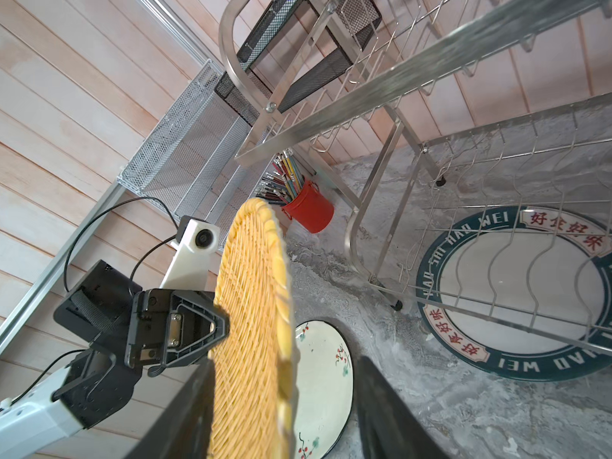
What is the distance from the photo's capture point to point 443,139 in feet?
1.78

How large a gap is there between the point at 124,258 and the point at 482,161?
2.534ft

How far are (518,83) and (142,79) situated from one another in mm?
782

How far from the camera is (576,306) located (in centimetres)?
28.6

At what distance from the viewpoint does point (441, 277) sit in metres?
0.39

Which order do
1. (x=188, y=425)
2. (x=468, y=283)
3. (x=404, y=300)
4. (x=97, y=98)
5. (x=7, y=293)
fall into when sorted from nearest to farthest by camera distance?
(x=188, y=425)
(x=468, y=283)
(x=404, y=300)
(x=7, y=293)
(x=97, y=98)

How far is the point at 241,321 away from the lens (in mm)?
174

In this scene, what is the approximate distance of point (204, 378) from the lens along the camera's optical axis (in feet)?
0.25

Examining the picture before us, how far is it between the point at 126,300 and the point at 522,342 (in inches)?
17.21

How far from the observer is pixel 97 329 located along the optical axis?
0.27 m

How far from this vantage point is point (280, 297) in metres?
0.09

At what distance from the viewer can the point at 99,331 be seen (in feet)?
0.88

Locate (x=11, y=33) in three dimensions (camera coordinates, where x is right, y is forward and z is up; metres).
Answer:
(-0.604, 0.467, 0.378)

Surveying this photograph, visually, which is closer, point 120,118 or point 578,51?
point 578,51

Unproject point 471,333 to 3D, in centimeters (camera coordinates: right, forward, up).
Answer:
(19.6, 32.7, -11.7)

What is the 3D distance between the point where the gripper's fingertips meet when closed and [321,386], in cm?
39.0

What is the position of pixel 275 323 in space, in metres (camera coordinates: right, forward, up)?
(-0.011, 0.089, -0.031)

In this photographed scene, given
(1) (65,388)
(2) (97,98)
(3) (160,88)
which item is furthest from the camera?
(3) (160,88)

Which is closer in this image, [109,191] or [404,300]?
[404,300]

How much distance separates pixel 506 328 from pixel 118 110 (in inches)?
32.26

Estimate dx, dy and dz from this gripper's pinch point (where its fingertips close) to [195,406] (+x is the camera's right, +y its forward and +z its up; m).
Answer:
(-0.020, -0.029, 0.005)

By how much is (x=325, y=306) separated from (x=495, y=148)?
39.2 cm

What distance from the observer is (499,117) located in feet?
1.62

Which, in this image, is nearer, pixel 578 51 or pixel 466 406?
pixel 466 406

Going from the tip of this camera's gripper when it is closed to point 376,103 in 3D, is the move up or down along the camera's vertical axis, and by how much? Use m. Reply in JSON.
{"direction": "up", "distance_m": 0.103}

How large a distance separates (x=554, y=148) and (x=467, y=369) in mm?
311

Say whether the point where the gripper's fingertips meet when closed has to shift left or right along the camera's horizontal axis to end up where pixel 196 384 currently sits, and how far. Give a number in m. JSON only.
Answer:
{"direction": "left", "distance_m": 0.022}
